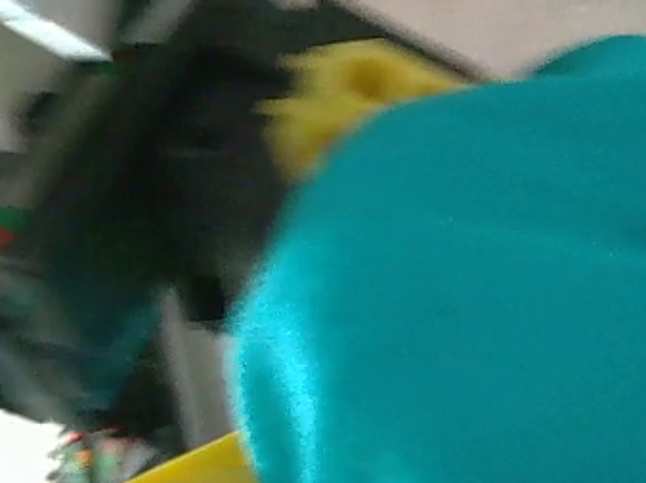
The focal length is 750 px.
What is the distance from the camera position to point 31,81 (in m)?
0.13

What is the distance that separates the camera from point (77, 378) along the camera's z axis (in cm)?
13.1

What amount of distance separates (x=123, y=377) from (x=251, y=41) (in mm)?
67

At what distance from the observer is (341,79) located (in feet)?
0.44

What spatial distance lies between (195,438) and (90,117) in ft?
1.27

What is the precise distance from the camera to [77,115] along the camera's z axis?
12.1cm

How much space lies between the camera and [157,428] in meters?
0.51

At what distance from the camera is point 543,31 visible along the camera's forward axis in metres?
0.41

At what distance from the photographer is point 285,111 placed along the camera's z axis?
0.13 meters

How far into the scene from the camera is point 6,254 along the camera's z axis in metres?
0.11

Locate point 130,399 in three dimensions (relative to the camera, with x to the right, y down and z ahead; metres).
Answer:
(-0.129, 0.105, 0.510)

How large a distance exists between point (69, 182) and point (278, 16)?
51mm

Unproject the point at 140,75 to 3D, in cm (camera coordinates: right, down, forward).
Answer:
(-3.1, -2.8, 12.6)

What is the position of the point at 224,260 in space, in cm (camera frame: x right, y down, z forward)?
(-1.8, 0.3, 13.5)

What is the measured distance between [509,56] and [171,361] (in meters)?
0.30

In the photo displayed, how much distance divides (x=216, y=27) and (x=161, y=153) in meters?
0.03

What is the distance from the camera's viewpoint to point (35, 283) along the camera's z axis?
0.11 m
